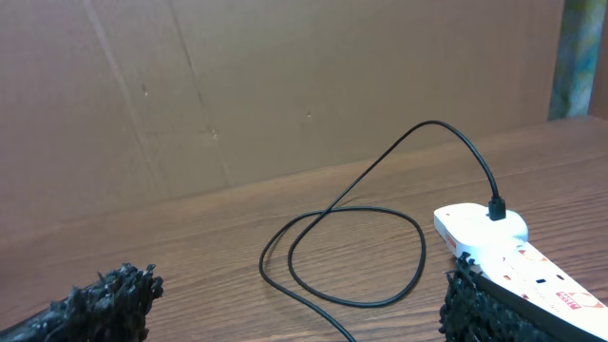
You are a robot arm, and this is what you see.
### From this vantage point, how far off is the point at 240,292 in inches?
14.4

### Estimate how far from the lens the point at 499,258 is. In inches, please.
11.2

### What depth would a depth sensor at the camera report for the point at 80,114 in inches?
23.4

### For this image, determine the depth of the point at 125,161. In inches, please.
24.9

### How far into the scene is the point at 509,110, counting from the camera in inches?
24.0

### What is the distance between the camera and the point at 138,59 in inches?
22.1

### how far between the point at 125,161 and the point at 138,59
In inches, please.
8.2

